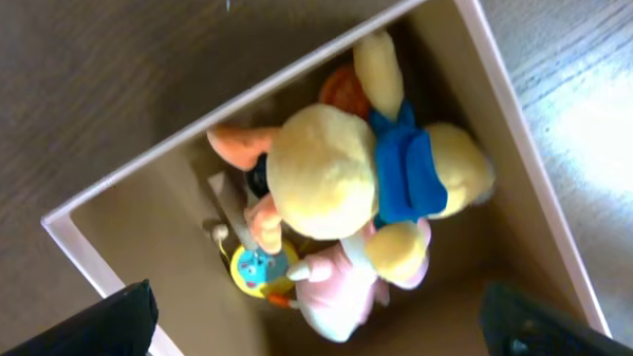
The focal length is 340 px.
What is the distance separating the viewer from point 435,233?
0.248m

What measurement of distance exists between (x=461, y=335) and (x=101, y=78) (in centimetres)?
29.0

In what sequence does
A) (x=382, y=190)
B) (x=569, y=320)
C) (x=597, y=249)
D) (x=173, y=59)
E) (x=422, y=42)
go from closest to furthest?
(x=569, y=320)
(x=382, y=190)
(x=422, y=42)
(x=173, y=59)
(x=597, y=249)

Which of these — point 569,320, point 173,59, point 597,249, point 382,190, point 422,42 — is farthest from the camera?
point 597,249

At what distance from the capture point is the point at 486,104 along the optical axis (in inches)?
5.53

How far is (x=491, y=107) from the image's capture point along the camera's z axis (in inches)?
5.34

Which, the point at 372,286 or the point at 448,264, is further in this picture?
the point at 448,264

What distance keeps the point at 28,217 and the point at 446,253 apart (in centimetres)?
30.6

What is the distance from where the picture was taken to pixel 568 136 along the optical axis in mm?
231

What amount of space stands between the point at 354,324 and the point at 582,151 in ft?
0.645

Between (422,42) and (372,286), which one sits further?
(372,286)

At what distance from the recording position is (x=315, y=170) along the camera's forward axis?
14.7 centimetres

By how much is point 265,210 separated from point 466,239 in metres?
0.151

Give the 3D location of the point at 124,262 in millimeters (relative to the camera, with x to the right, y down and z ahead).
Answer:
(-92, 40, 164)

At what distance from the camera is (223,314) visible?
0.727 ft

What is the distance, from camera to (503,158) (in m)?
0.154

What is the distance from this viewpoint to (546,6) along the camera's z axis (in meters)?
0.209

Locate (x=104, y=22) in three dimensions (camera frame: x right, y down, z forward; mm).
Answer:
(-132, -97, 213)

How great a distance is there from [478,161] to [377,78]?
2.56 inches

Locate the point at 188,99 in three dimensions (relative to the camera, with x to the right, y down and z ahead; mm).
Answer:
(-84, -51, 225)

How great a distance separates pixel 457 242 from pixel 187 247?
18.8cm

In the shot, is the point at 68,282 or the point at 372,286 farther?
the point at 68,282

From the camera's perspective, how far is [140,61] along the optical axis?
0.219 metres
